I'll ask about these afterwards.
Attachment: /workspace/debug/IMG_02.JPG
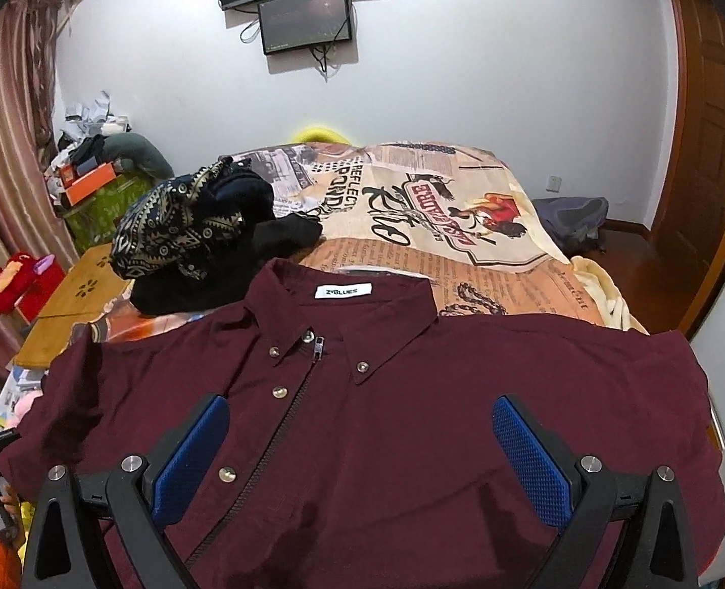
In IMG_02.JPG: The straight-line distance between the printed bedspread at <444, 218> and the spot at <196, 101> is 1455 mm.
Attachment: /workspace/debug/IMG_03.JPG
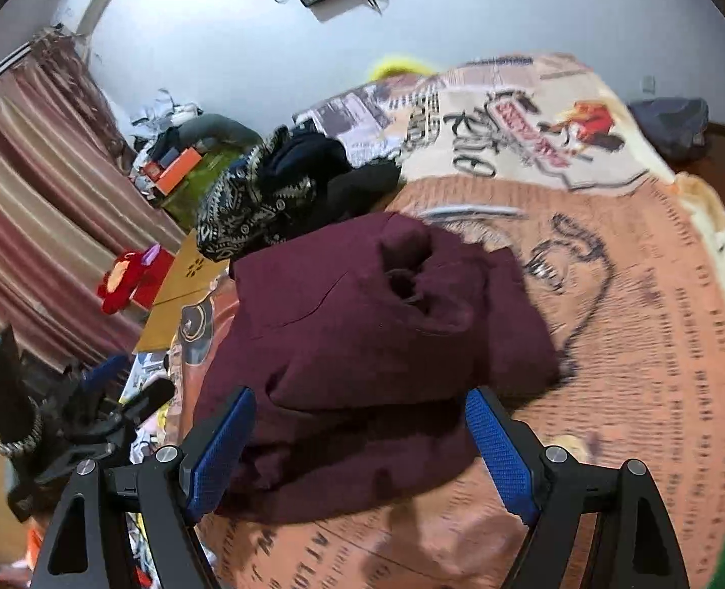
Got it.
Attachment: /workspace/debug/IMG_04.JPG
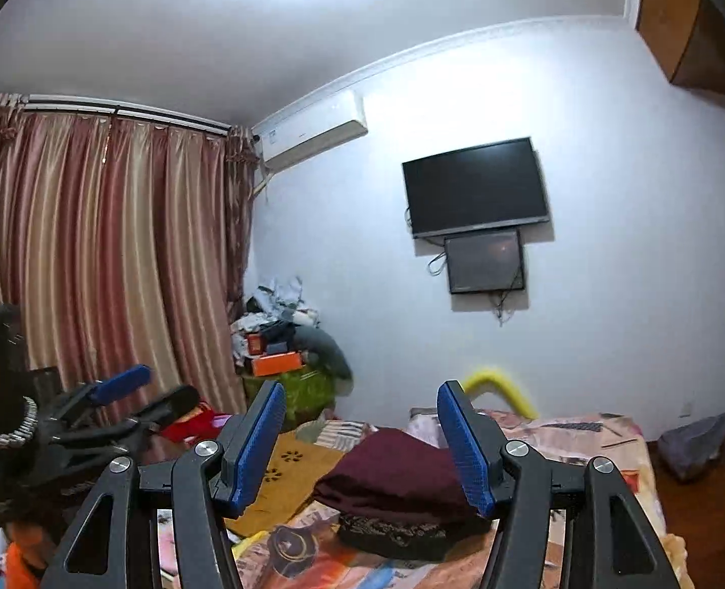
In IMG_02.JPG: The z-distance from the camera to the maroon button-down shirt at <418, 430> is 196 mm.
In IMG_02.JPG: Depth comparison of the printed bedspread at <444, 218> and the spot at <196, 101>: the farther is the spot at <196, 101>.
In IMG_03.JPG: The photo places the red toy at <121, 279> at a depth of 959 mm.
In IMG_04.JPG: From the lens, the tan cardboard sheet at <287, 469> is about 879 mm away.
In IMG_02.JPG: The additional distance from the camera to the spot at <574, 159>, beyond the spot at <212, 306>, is 903 mm.
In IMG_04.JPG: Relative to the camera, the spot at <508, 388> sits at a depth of 1430 mm.
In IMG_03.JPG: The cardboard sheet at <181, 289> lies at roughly 787 mm from the camera.
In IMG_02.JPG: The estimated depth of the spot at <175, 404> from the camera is 241 mm.
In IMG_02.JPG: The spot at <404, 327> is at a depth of 299 mm.
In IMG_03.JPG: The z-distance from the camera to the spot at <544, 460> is 65 mm.
